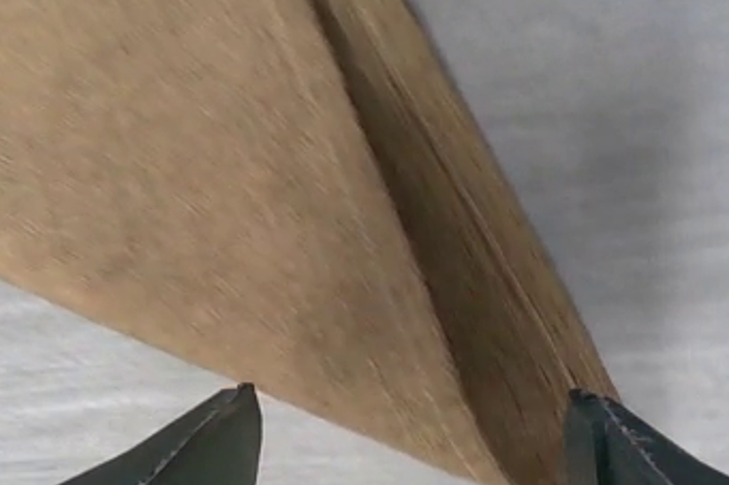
**Within 0.03 metres, is the end effector aimed at the tan-brown cloth napkin at (122, 69)?**
No.

**how far ahead of the gripper tips is the tan-brown cloth napkin at (122, 69) along its axis
Tell me briefly.**
0.084 metres from the fingertips.

